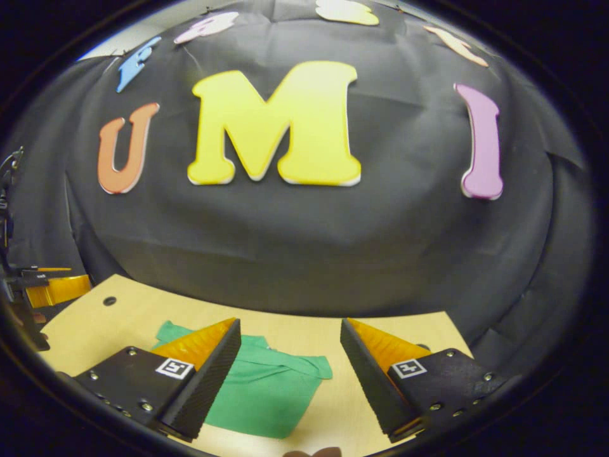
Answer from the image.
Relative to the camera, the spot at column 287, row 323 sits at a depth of 410 mm.
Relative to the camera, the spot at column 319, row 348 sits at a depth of 335 mm.
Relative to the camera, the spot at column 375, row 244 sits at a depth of 365 mm.
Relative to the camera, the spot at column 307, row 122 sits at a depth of 315 mm.
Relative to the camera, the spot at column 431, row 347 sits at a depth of 302 mm.
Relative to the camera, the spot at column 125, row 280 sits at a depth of 446 mm.
